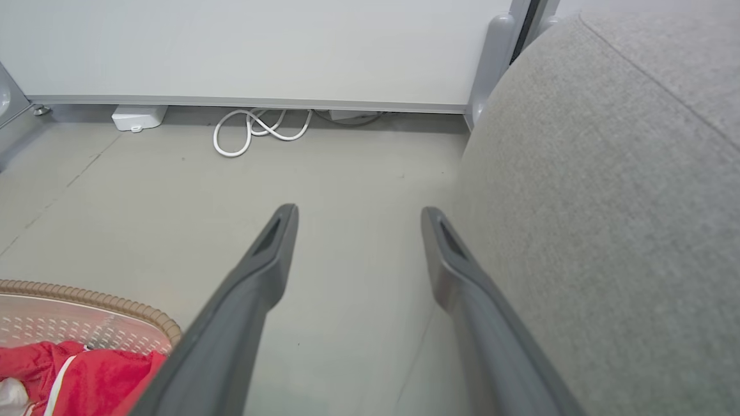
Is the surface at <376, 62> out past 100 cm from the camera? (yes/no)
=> No
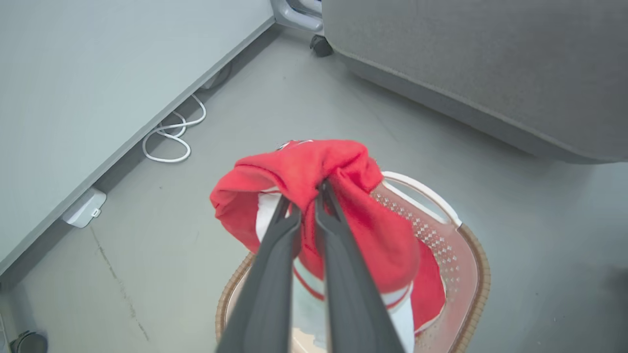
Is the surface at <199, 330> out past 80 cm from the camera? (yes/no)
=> No
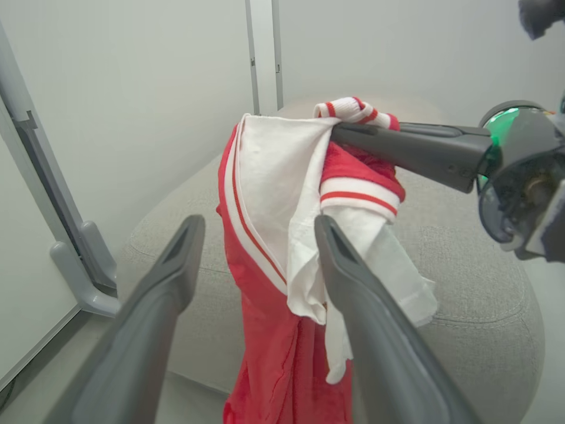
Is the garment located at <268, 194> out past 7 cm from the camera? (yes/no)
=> Yes
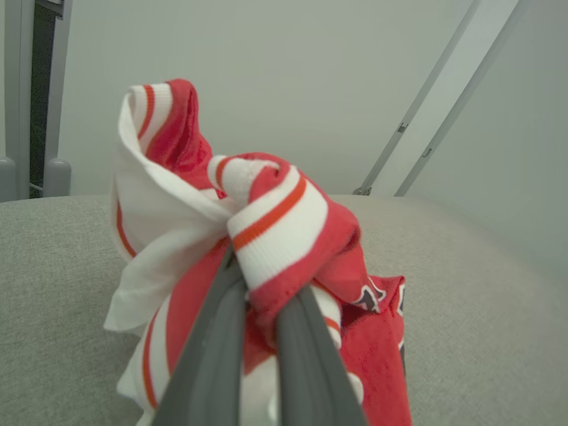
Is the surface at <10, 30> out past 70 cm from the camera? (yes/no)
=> No
